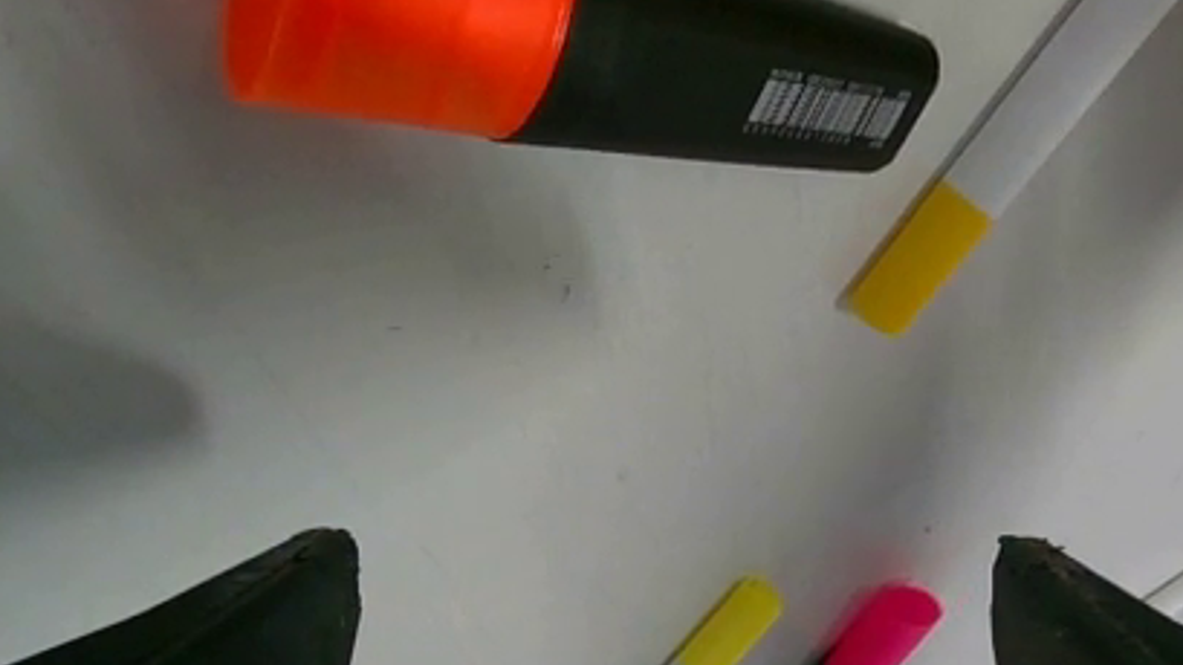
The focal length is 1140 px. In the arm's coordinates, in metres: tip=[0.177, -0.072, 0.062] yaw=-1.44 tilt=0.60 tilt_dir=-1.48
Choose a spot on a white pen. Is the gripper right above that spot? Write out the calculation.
White pen: at (1109, 18)
Where the gripper would land: (490, 322)
Gap right in the image ≈ 0.118 m
Gap up in the image ≈ 0.016 m
Image right, in the arm's axes = (cos(yaw), sin(yaw)) = (cos(-1.44), sin(-1.44)) = (0.130, -0.991)
Image up, in the arm's axes = (-sin(yaw), cos(yaw)) = (0.991, 0.130)
Move = gap right × image right + gap up × image up = 0.118 × (0.130, -0.991) + 0.016 × (0.991, 0.130) = (0.031, -0.115) m
Target = tip + move = (0.177, -0.072) + (0.031, -0.115) = (0.208, -0.187) m
Length of the move = √(0.031² + (-0.115)²) = 0.119 m
Lined up (within 0.02 m)? 0.119 ≥ 0.02, so no
